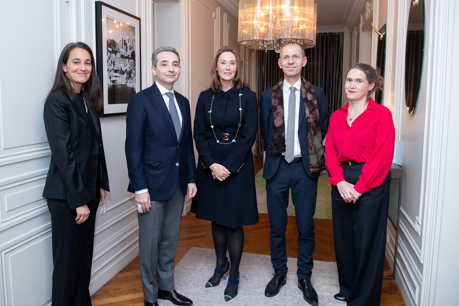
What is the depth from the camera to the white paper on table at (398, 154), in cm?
261.3
